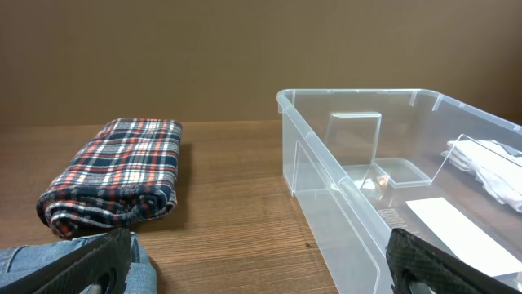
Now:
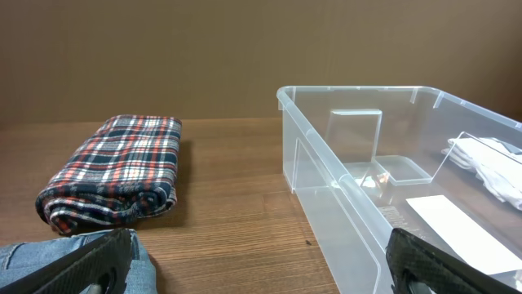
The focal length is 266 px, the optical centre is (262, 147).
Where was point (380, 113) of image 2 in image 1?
[379, 115]
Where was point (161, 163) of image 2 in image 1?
[161, 166]
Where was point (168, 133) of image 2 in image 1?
[168, 136]
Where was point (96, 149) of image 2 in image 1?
[97, 152]
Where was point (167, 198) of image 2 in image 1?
[167, 201]
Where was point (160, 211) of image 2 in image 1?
[160, 213]
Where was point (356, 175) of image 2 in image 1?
[355, 177]
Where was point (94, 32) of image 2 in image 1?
[95, 36]
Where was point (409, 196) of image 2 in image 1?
[408, 198]
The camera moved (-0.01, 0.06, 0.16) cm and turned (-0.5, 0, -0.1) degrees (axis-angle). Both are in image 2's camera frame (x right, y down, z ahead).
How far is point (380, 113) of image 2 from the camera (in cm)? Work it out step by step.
Same point in image 1: (379, 115)
Lens distortion: small
Without the rotation = (379, 115) rotated by (0.5, 0, 0.1) degrees = (379, 113)
Disparity in x = 379 - 380 = -1 px, too small to triangulate
Estimated depth ≈ 44.6 cm
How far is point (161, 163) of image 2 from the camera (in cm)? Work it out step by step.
Same point in image 1: (161, 166)
Lens distortion: small
Without the rotation = (161, 166) rotated by (0.5, 0, 0.1) degrees = (161, 163)
Disparity in x = 161 - 161 = 0 px, too small to triangulate
Estimated depth ≈ 36.0 cm
